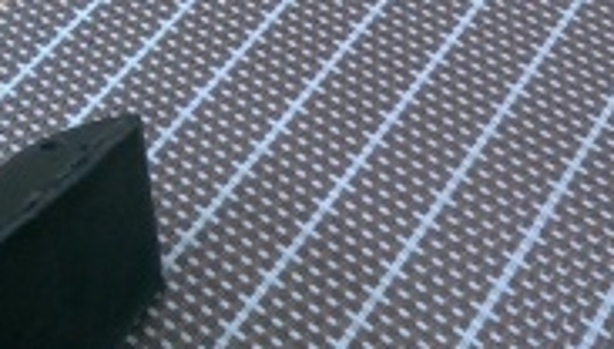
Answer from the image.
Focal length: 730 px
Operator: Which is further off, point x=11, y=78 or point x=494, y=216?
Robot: Point x=11, y=78.
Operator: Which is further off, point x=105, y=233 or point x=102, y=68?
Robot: Point x=102, y=68.
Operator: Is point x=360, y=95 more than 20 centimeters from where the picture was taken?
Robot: No.
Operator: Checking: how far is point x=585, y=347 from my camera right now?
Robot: 8.8 centimeters.
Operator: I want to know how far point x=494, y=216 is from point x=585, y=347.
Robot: 2.0 centimeters.
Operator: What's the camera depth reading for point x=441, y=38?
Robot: 10.8 centimeters.
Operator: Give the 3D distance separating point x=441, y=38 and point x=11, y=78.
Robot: 6.5 centimeters.
